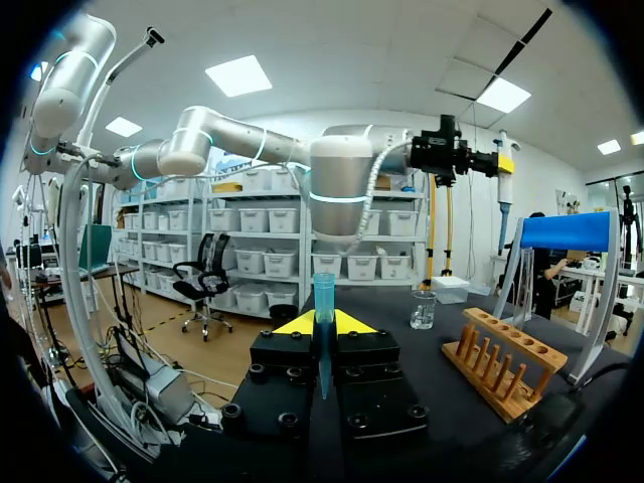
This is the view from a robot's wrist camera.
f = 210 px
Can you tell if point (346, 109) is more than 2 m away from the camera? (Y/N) Y
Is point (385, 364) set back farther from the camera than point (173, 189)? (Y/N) N
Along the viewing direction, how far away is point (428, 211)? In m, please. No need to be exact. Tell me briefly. That's 1.8 m.
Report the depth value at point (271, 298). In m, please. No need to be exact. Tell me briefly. Roughly 2.0 m.
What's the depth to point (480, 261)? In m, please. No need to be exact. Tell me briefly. 2.3 m from the camera.
